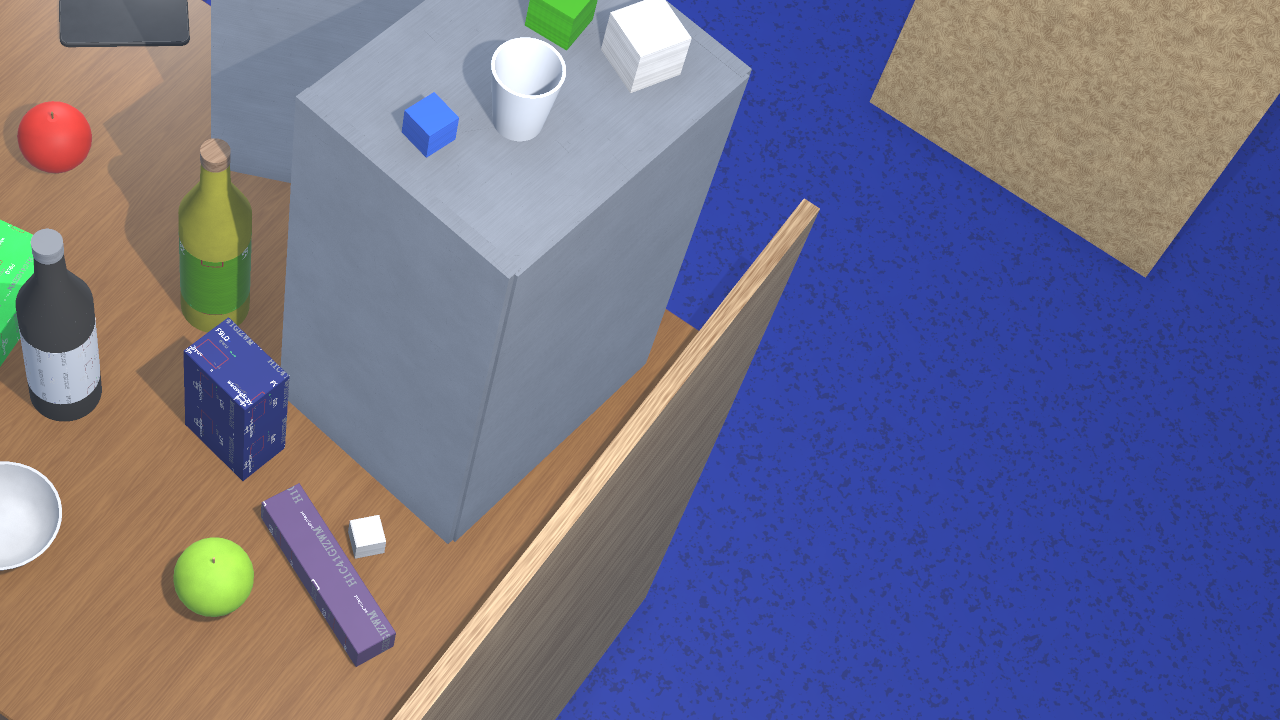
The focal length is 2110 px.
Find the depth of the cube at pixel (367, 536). ~2.22m
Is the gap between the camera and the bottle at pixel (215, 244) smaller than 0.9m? no
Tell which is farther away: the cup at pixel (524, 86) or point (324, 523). point (324, 523)
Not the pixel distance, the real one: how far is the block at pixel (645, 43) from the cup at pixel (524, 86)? ~0.11m
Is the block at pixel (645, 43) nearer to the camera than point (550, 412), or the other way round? the block at pixel (645, 43)
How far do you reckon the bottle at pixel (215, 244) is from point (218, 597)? ~0.37m
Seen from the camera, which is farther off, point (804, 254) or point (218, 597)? point (804, 254)
